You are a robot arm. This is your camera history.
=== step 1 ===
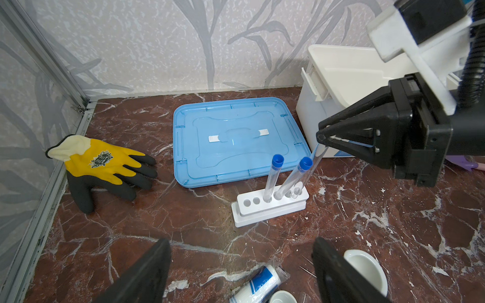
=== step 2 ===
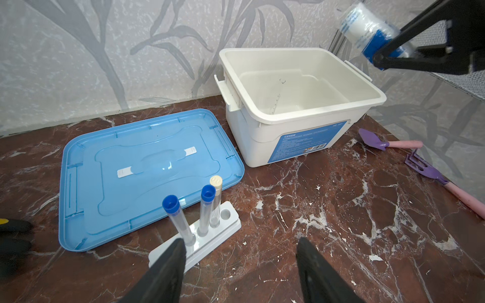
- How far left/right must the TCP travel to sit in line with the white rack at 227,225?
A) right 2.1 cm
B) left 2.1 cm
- B) left 2.1 cm
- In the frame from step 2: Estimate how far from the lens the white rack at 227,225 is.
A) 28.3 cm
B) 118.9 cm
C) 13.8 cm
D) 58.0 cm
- A) 28.3 cm
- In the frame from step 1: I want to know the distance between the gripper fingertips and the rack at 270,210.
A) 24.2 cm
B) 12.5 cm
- A) 24.2 cm
